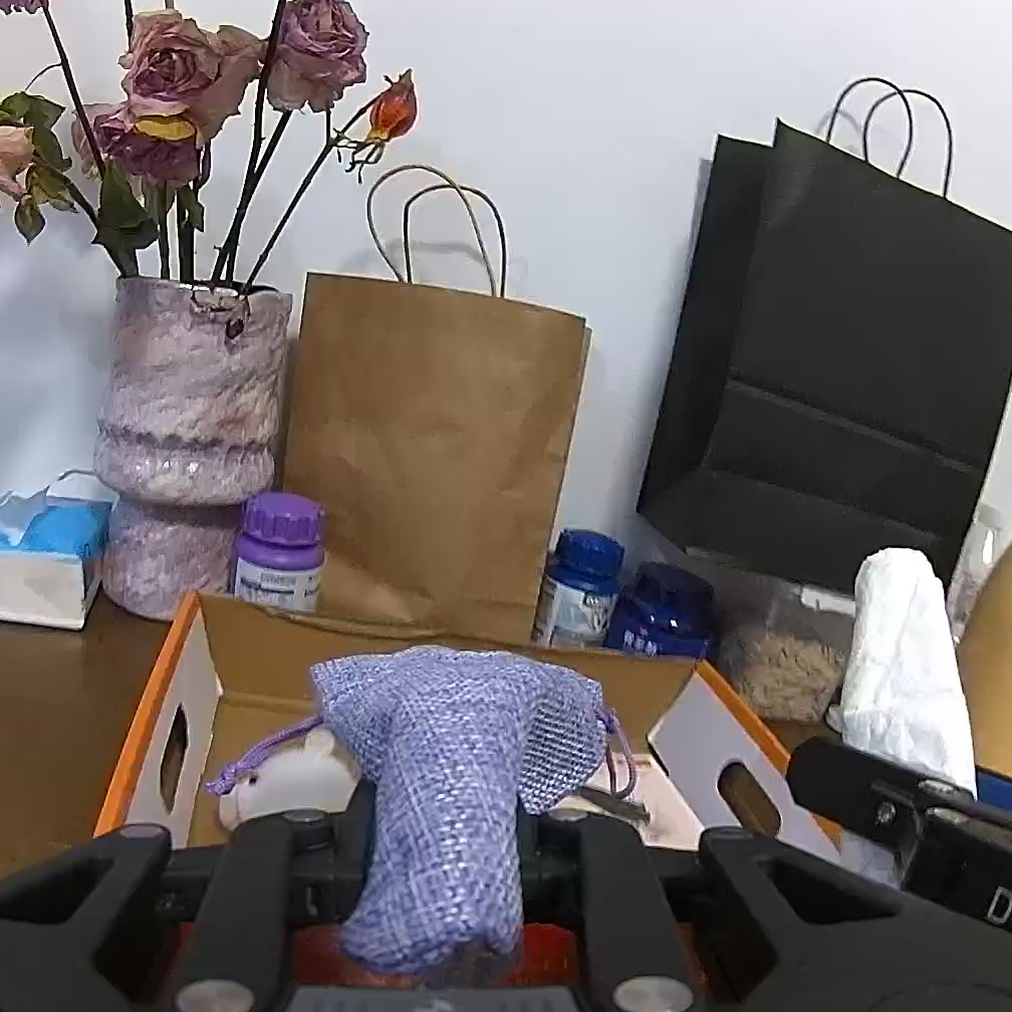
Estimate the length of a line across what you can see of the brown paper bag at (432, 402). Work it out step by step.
Physical size ≈ 20.5 cm
Edge pixels: (293, 382), (572, 422)
Apparent size = √((572 - 293)² + (422 - 382)²) = 282 px
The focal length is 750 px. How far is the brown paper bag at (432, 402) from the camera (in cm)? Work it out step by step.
Distance from the camera = focal length · physical size / apparent size = 750 · 20.5 / 282 = 54.5 cm
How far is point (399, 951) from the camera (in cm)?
9.1
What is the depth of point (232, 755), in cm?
39.5
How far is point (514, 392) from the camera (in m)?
0.51
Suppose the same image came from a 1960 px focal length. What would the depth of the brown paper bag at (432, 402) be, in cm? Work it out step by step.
Distance from the camera = focal length · physical size / apparent size = 1960 · 20.5 / 282 = 142.5 cm
